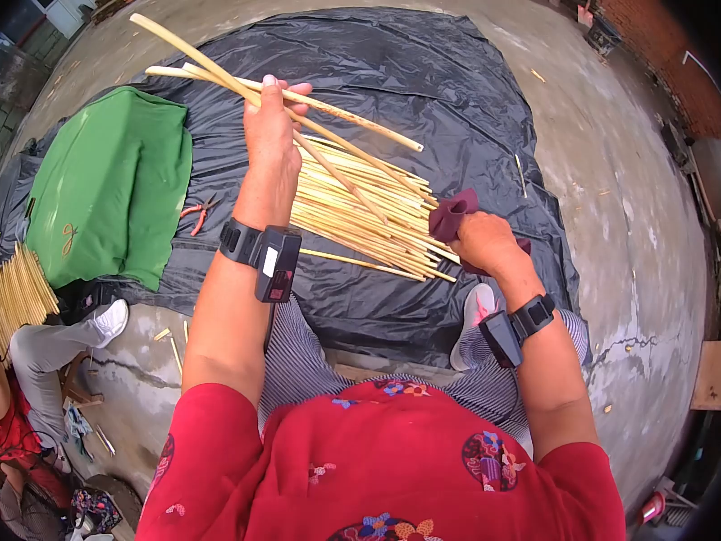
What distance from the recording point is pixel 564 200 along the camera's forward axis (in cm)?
89.4

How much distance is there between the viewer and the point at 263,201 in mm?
245

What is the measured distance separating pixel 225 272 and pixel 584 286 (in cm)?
119.4

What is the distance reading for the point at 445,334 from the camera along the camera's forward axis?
768 mm

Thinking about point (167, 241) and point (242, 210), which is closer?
point (242, 210)

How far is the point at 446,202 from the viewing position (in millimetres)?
348

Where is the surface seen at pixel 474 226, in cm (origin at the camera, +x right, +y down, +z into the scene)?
(15.0, -5.9, 34.2)

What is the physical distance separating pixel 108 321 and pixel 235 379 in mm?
880

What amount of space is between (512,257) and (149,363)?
106.6 cm

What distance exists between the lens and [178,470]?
0.128 m

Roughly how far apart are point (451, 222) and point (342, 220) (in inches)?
18.15

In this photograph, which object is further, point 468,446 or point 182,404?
point 468,446

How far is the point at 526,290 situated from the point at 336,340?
567mm

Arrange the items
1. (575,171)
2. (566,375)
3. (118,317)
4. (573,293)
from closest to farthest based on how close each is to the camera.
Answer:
(566,375) < (118,317) < (573,293) < (575,171)

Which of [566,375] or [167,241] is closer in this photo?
[566,375]

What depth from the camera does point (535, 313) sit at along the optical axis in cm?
27.4

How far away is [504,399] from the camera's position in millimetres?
346

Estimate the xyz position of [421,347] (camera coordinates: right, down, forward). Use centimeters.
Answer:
(17.5, 21.7, 75.4)

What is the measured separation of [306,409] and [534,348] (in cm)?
26.6

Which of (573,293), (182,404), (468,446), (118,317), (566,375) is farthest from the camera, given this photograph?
(573,293)

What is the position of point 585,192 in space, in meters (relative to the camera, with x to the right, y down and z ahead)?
(1.051, -0.371, 0.937)

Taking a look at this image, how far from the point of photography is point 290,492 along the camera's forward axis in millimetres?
147

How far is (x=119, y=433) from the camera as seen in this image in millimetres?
656
